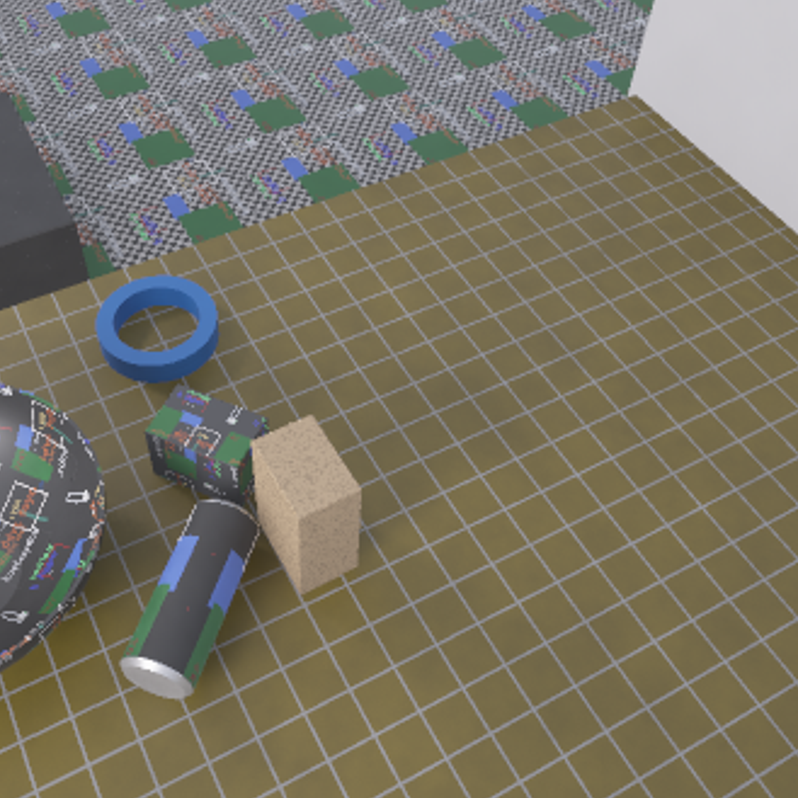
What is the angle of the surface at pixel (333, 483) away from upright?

89°

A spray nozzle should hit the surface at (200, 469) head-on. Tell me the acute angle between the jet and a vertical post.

90°

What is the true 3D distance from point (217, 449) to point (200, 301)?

19 cm

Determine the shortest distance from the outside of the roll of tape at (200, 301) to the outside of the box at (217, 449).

5 cm

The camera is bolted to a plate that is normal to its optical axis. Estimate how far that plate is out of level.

37°

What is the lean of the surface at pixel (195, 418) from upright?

90°

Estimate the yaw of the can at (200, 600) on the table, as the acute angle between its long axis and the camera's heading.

11°

